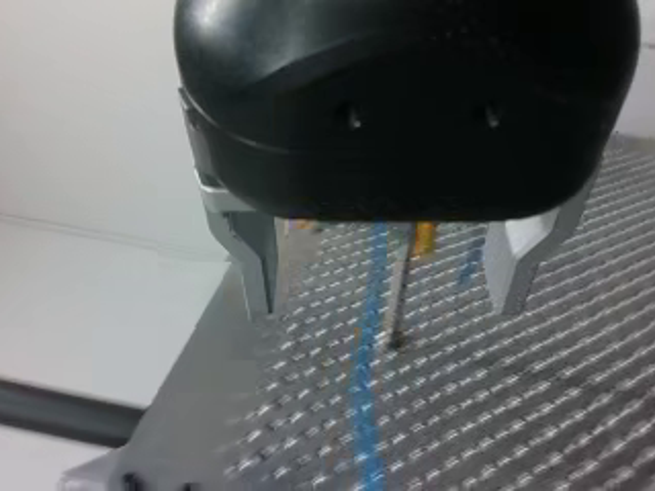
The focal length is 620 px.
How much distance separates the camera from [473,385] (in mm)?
400

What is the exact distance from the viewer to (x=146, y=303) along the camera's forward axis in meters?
1.501

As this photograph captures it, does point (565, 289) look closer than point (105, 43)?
Yes

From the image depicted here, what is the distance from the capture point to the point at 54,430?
388mm

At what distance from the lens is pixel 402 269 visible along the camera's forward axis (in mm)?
404

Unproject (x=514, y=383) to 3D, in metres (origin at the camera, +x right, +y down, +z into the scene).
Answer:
(0.123, 0.091, 0.406)

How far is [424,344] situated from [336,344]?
2.44 inches

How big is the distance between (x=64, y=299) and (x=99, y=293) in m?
0.078

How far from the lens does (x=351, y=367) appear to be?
15.94 inches

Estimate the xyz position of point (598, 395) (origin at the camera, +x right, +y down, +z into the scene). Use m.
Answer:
(0.177, 0.098, 0.402)

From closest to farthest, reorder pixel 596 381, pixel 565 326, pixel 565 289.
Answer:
pixel 596 381 < pixel 565 326 < pixel 565 289

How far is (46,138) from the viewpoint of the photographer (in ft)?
5.111

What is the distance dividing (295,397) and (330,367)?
0.113 ft

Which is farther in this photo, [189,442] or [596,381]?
[596,381]

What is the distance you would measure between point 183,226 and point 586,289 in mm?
1259

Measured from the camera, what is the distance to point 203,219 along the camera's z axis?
1.595 m

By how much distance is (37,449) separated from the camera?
116.3 cm

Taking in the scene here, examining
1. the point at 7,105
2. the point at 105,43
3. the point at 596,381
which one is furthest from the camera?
the point at 7,105

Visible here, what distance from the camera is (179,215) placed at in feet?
5.260

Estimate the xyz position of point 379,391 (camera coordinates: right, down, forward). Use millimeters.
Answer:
(33, 92, 388)

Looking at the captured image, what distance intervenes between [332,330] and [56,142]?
1346mm

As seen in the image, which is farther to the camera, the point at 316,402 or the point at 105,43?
the point at 105,43

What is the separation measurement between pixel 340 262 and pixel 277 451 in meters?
0.199
